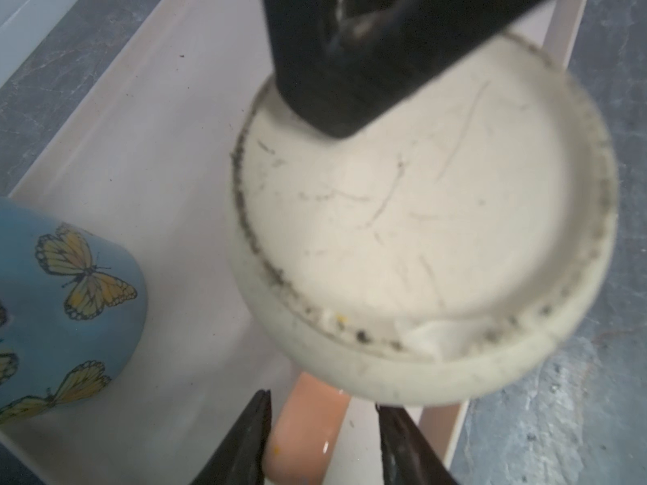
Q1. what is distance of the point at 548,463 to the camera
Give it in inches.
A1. 4.3in

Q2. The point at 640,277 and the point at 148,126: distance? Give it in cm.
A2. 28.8cm

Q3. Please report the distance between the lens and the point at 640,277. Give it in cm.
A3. 12.7cm

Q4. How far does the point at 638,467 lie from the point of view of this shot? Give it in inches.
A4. 4.2in

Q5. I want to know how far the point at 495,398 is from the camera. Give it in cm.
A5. 11.9cm

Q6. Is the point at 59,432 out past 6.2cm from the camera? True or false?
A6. true

